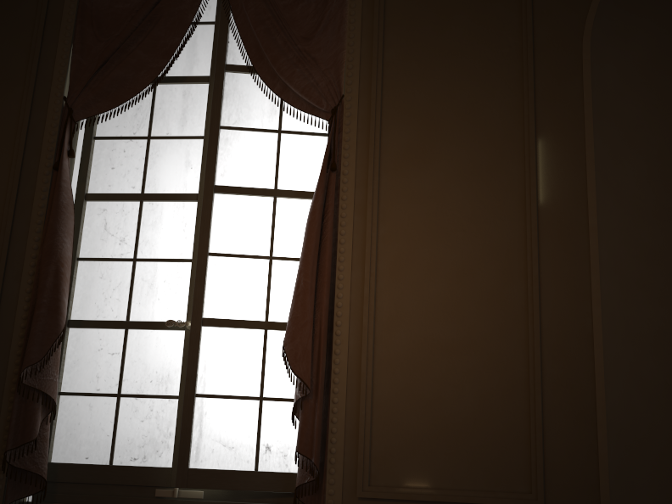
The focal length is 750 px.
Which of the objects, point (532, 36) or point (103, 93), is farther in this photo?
point (103, 93)

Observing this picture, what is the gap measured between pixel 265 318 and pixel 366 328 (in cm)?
54

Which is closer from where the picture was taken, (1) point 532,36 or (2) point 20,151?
(1) point 532,36

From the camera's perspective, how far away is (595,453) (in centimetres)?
248

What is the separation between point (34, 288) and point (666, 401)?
2535mm

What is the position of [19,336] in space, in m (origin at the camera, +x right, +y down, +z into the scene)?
(-1.34, 0.36, 3.18)

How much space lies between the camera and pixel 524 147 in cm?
293

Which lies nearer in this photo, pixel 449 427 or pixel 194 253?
pixel 449 427

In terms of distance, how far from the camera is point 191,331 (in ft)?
10.7

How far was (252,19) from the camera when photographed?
140 inches

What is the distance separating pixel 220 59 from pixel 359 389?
1740mm

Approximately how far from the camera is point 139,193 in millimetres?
3626

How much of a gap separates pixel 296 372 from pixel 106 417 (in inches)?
38.4

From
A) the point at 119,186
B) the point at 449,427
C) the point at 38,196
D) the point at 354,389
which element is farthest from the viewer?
the point at 119,186

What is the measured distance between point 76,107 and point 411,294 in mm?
1788

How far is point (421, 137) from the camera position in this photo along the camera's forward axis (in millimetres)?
3162

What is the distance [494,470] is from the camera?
2640 millimetres

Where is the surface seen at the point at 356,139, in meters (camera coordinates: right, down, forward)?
(0.09, -0.48, 3.28)

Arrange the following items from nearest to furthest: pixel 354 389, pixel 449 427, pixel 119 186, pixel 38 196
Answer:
pixel 449 427 → pixel 354 389 → pixel 38 196 → pixel 119 186

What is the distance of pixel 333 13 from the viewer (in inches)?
138

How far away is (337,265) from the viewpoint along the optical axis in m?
3.12

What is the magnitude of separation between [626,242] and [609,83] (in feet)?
2.10

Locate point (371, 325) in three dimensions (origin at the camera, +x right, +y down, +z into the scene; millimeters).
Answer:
(140, 293, 2984)
